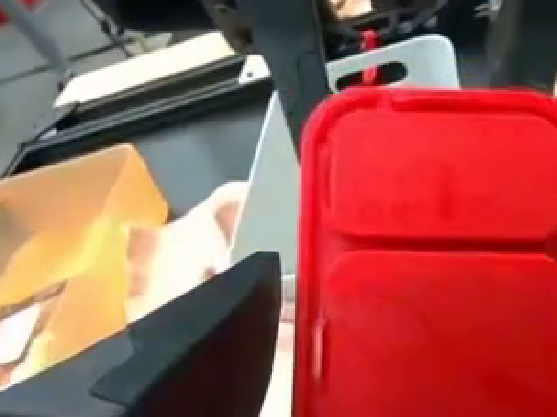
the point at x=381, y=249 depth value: 10 centimeters.
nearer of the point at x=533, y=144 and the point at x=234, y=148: The point at x=533, y=144.
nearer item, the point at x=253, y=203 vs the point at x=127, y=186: The point at x=253, y=203.
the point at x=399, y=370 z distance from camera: 10 centimeters.
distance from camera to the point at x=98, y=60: 338 centimeters.
